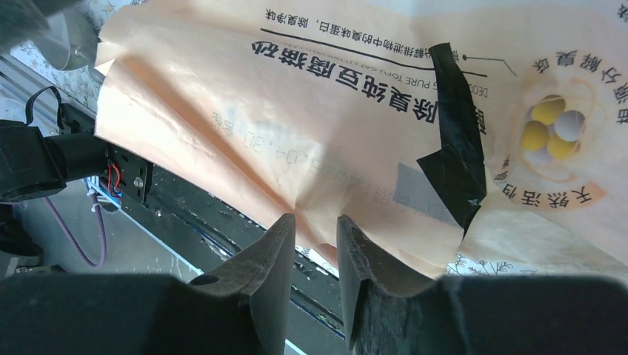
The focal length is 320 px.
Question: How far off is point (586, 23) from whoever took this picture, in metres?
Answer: 0.131 m

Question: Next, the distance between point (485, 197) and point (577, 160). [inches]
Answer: 1.6 in

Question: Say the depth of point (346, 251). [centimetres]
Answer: 10.1 cm

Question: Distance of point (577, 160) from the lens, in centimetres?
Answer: 13.4 cm

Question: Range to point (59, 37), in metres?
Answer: 0.387 m

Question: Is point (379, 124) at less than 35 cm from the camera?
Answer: yep

